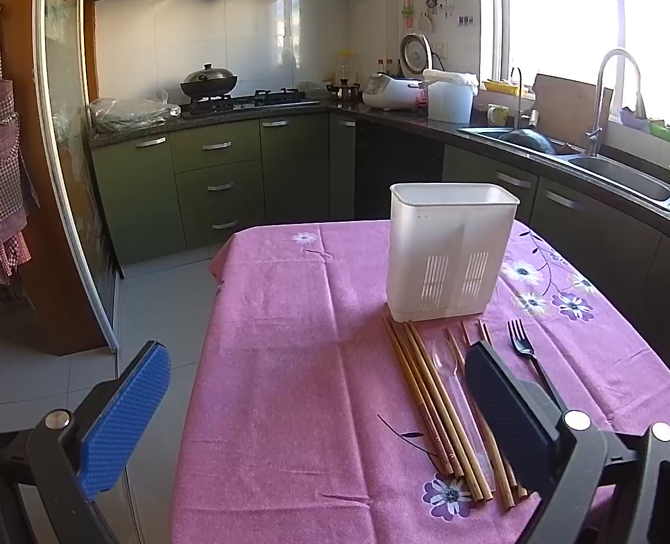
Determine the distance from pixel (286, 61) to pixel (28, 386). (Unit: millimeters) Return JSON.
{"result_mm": 2376}
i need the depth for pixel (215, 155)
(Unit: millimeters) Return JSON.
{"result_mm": 1658}
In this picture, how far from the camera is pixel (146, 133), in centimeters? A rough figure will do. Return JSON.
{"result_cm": 143}
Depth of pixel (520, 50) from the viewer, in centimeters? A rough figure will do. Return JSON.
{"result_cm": 135}
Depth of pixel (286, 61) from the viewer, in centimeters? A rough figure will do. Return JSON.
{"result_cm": 206}
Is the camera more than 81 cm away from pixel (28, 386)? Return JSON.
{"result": true}
